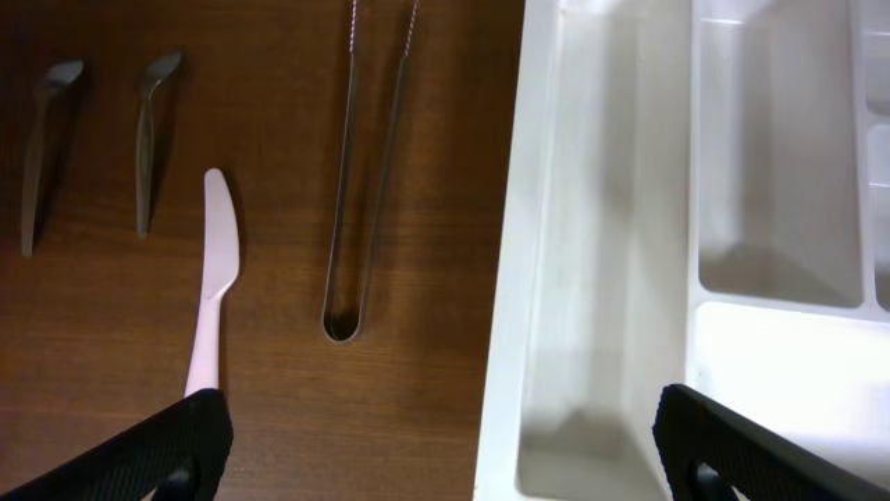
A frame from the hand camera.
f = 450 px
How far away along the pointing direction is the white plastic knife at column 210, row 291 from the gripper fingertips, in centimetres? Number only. 16.0
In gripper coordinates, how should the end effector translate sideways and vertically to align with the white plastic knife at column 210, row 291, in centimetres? left 14.0, down 6.7
